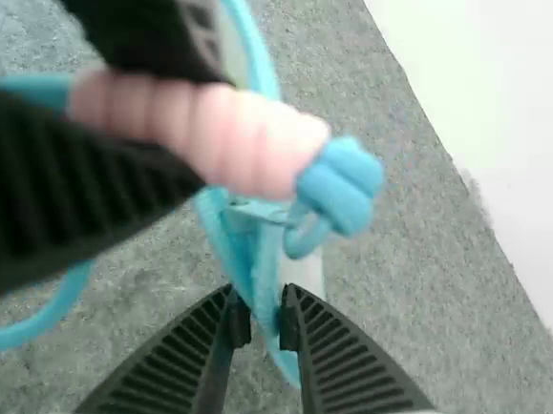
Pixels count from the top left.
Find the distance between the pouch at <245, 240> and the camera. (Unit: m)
0.126 m
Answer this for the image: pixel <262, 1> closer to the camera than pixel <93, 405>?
no
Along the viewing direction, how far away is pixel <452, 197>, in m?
0.415 m
